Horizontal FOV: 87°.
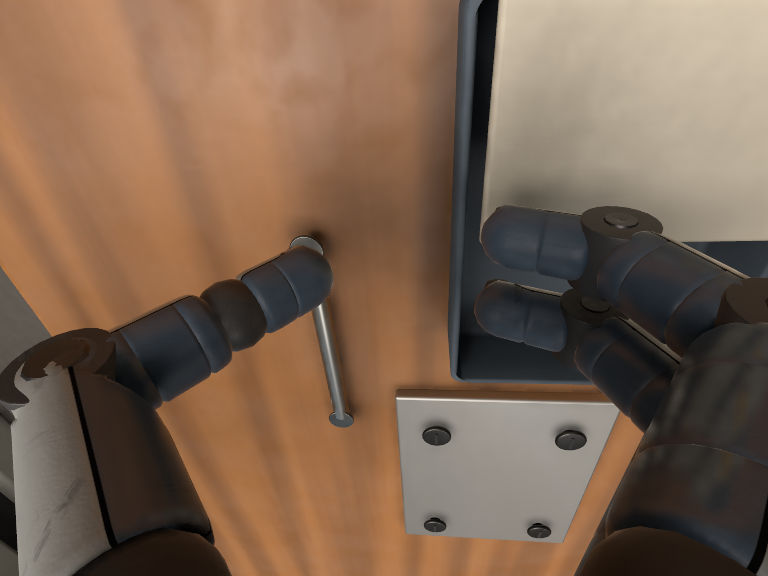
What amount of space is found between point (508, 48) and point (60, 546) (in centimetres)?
13.1

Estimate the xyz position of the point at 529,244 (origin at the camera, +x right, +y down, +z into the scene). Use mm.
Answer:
(33, -10, 93)

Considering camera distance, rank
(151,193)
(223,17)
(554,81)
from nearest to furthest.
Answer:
(554,81) < (223,17) < (151,193)

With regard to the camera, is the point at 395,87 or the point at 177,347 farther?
the point at 395,87

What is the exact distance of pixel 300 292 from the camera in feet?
0.34

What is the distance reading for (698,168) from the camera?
11.9 cm

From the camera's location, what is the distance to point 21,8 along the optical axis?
0.472 feet

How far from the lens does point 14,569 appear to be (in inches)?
74.11

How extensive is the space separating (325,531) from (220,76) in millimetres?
376

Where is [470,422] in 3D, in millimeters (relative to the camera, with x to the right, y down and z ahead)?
(53, 83, 248)

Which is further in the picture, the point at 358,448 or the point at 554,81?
the point at 358,448

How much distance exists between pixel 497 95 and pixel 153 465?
115 millimetres

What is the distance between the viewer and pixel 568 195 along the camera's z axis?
0.13 metres

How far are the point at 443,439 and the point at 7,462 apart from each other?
8.241ft

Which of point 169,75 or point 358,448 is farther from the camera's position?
point 358,448

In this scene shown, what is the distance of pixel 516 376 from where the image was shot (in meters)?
0.19

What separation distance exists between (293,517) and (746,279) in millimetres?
386

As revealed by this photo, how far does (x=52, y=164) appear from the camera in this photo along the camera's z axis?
0.18m

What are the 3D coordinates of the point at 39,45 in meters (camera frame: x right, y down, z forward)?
(-0.128, -0.090, 0.150)

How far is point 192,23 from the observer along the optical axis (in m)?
0.14

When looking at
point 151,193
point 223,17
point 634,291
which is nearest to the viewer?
point 634,291

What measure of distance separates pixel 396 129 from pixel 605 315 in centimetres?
10.3

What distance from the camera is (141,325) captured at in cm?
8.5
